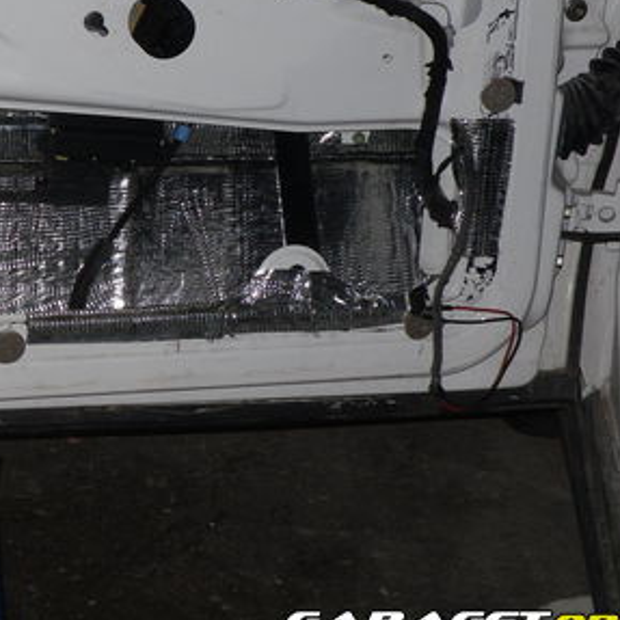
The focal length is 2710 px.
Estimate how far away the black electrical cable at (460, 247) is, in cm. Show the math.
Edge pixels: (461, 127), (460, 412)
Real span ≈ 24.5 cm
Span in pixels = √((461 - 460)² + (412 - 127)²) = 285 px
Depth = focal length · real span / span in pixels = 2710 · 24.5 / 285 = 233.0 cm
